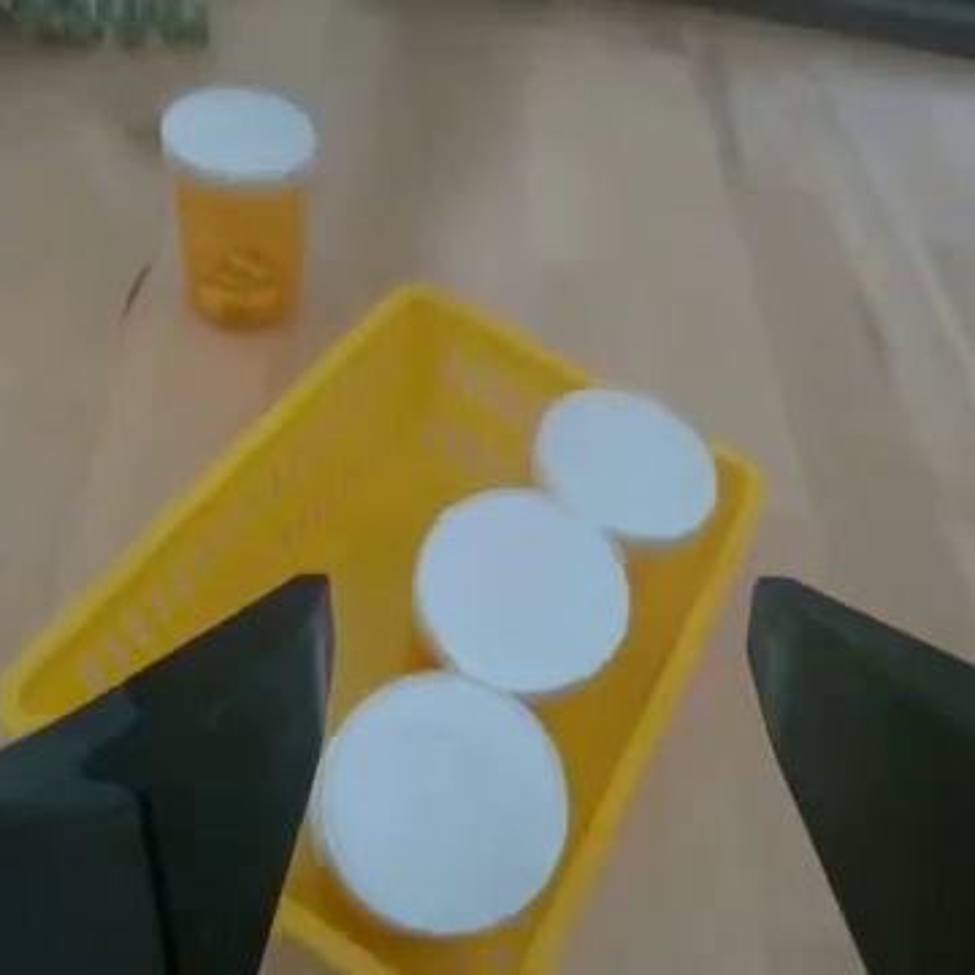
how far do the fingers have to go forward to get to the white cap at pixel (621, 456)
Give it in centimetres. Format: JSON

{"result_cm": 11.5}

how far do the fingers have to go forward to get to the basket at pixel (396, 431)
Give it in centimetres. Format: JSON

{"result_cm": 16.9}

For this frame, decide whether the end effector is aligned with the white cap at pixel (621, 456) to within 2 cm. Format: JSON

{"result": false}

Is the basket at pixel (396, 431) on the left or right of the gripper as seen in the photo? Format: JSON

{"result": "left"}

